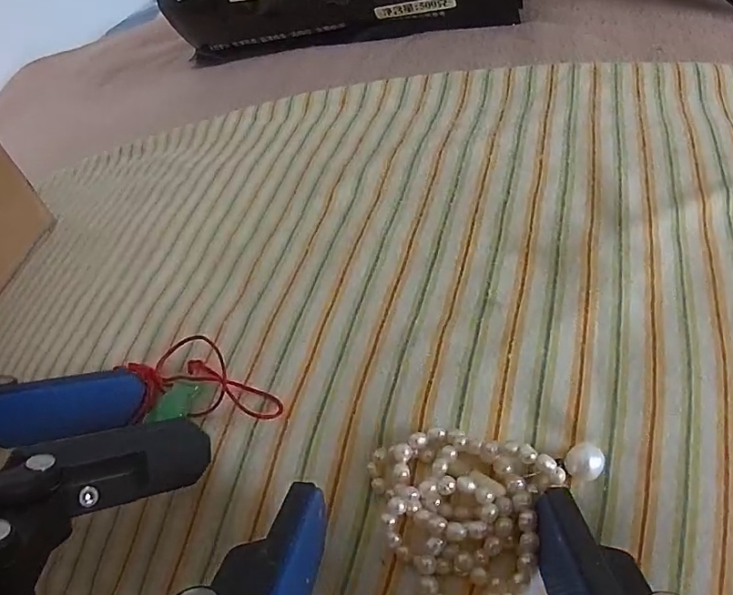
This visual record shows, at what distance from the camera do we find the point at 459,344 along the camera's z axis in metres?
0.148

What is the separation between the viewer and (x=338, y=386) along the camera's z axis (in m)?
0.151

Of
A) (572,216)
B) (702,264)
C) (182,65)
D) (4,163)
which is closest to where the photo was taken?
(702,264)

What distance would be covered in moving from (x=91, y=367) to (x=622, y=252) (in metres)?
0.184

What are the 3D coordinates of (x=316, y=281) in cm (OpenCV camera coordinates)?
(-1.6, -0.5, 18.1)

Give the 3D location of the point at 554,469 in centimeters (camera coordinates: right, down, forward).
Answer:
(4.2, 3.8, 11.6)

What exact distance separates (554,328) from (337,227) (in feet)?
0.285

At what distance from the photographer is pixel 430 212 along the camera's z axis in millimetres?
185

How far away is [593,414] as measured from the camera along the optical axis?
0.123m

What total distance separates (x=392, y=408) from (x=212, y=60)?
12.80 inches

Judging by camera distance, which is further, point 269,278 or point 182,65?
point 182,65

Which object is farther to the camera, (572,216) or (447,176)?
(447,176)

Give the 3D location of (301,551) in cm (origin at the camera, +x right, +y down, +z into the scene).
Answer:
(-1.2, 4.5, 9.3)

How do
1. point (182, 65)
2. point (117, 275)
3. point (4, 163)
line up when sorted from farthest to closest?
point (182, 65)
point (4, 163)
point (117, 275)

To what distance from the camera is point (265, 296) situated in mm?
185

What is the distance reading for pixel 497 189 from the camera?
0.600ft

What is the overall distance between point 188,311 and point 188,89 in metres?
0.216

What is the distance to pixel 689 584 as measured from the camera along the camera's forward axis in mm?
91

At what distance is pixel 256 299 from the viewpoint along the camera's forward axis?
0.605 ft

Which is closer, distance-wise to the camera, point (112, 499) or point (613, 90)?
point (112, 499)

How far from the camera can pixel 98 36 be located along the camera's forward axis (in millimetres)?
711

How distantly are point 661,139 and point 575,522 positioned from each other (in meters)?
0.147
